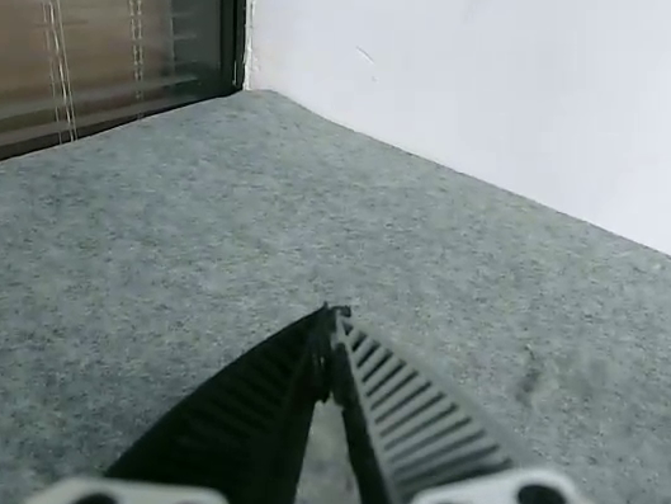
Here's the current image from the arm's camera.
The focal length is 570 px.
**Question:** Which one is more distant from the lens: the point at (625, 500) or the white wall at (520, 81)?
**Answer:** the white wall at (520, 81)

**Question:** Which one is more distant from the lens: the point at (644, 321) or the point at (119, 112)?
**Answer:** the point at (119, 112)

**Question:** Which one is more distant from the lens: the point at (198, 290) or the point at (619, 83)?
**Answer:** the point at (619, 83)

